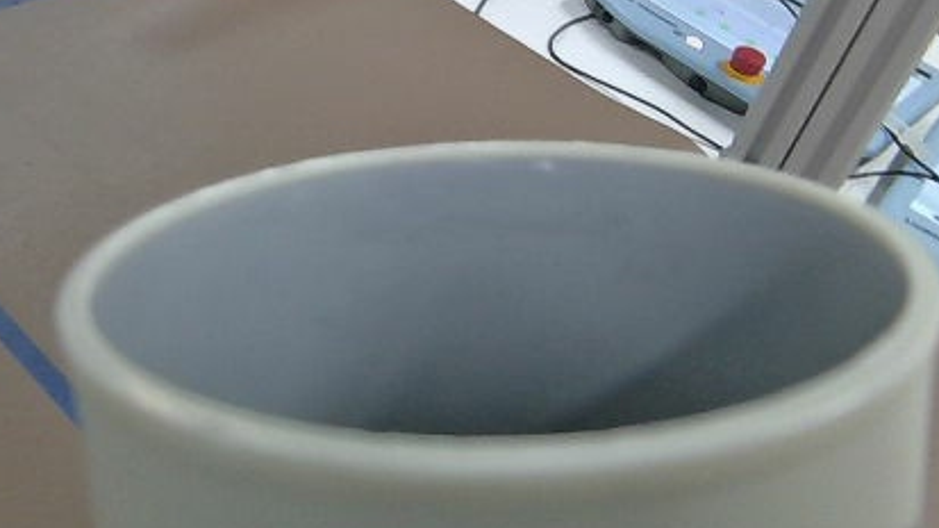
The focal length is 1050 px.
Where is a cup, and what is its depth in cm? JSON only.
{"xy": [453, 403], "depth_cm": 14.8}
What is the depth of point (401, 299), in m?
0.144
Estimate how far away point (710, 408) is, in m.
0.134
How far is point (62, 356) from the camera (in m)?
0.441
